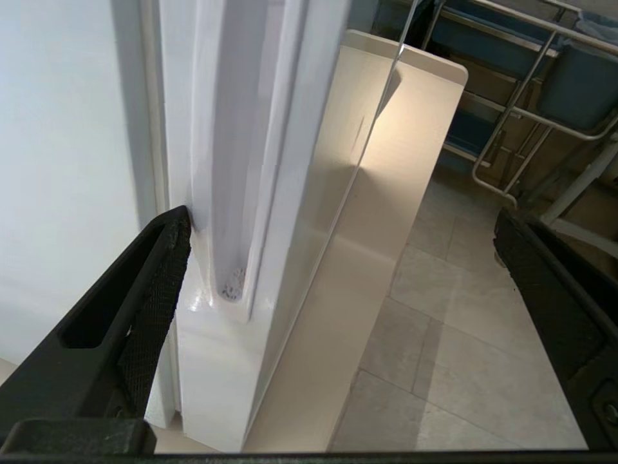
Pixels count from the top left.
**Question:** Say the depth of point (496, 429). A rough figure will do.
**Answer:** About 1.3 meters.

**Question:** Quick one: depth of point (541, 442)? A rough figure will do.
**Answer:** About 1.4 meters.

**Question:** how far away is point (499, 365) from the camera in this shot
A rough figure will do.
**Answer:** About 1.5 meters.

